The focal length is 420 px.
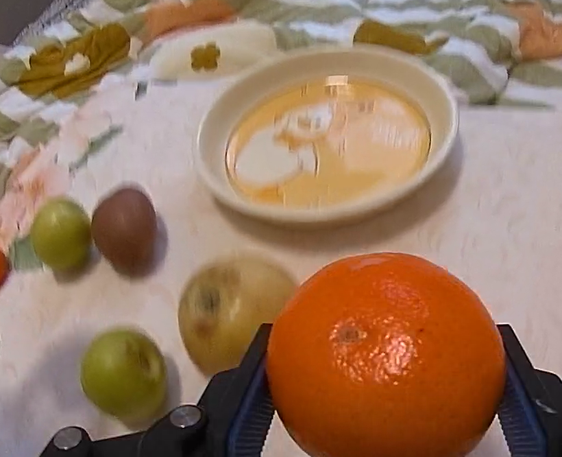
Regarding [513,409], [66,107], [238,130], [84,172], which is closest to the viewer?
[513,409]

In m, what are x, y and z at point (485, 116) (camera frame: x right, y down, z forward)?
(0.176, -0.100, 0.330)

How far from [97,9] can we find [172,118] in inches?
35.95

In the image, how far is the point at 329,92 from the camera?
367 mm

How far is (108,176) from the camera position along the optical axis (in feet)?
1.23

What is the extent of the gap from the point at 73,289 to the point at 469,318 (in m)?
0.30

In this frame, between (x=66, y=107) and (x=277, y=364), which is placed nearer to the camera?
(x=277, y=364)

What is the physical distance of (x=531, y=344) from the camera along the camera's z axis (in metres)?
0.20

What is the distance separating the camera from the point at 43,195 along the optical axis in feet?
1.27

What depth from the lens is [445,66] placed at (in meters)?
0.56

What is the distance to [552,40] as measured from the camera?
648 mm

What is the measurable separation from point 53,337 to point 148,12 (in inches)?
35.67

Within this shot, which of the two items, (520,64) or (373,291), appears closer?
(373,291)

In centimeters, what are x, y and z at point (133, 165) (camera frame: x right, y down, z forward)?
(-14.0, -5.7, 37.5)

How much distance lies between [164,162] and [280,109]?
0.11 meters

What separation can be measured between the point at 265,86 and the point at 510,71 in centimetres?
53.7

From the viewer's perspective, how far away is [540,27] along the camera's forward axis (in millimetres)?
657

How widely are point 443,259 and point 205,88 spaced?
309 mm

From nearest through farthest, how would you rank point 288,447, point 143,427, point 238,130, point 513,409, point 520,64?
point 513,409
point 288,447
point 143,427
point 238,130
point 520,64

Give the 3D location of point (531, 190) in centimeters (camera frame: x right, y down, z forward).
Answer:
(17.8, -2.8, 26.3)

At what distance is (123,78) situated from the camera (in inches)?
35.35

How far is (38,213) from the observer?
0.30 meters
